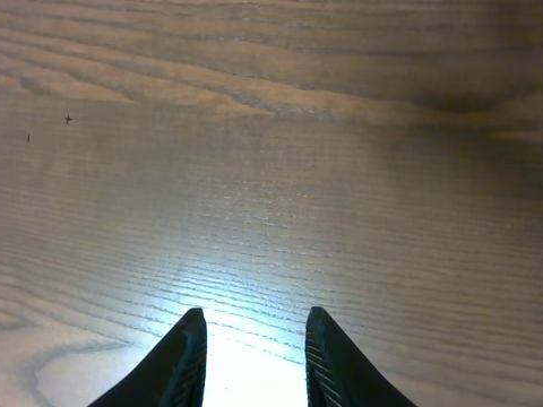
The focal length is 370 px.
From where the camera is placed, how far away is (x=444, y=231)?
240mm

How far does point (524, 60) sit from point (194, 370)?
0.875 feet

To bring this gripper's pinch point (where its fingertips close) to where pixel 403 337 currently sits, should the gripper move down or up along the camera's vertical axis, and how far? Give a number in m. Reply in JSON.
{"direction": "down", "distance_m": 0.053}

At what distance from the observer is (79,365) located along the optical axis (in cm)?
27.3

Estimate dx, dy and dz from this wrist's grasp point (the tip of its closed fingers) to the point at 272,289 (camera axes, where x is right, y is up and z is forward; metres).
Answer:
(0.004, -0.025, 0.159)

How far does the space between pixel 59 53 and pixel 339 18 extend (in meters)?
0.216

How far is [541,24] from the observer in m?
0.234

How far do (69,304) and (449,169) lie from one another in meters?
0.290

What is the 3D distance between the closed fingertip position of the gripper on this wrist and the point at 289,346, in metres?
0.170

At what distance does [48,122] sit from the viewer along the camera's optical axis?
281mm

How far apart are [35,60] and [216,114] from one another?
0.159 meters

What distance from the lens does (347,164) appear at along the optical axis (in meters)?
0.249

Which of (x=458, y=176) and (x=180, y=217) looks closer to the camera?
(x=458, y=176)

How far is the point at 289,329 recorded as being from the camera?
9.92 inches

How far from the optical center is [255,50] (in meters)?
0.259

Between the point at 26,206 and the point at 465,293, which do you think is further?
the point at 26,206

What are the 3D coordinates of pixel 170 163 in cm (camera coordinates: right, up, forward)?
(-7.4, 2.9, 26.6)

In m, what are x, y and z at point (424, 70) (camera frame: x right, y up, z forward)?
(0.100, 0.087, 0.243)

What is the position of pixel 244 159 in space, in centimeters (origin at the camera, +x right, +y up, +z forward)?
(-1.9, 3.1, 25.8)

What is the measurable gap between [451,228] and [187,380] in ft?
0.701

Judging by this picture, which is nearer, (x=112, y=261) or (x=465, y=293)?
(x=465, y=293)

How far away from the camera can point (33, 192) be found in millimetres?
282

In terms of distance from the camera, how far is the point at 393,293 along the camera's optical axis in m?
0.243

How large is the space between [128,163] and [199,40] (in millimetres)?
105

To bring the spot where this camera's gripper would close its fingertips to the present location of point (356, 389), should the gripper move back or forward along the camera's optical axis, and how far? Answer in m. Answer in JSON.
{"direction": "back", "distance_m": 0.037}
